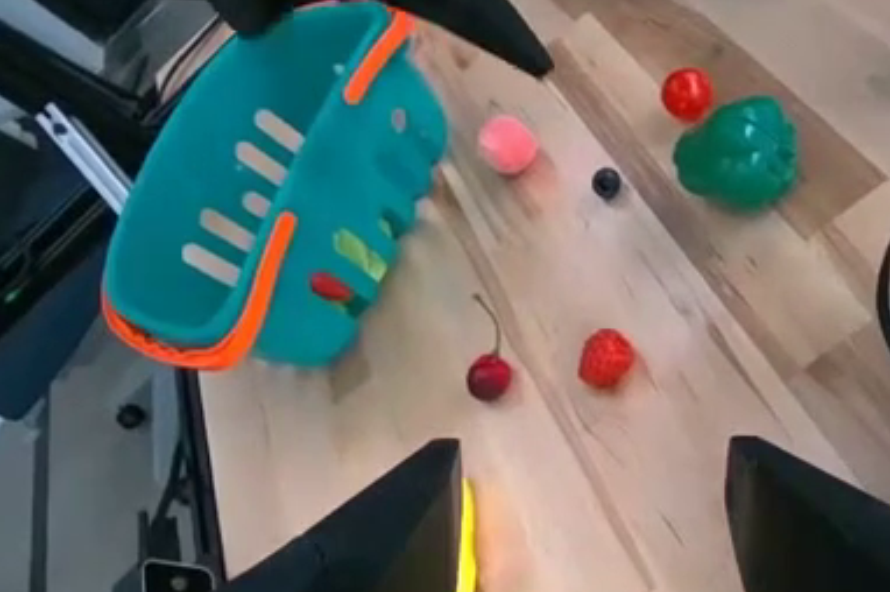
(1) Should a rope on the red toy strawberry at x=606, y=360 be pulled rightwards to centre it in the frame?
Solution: no
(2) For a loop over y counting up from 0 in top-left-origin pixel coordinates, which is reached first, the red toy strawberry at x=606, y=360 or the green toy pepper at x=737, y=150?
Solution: the green toy pepper
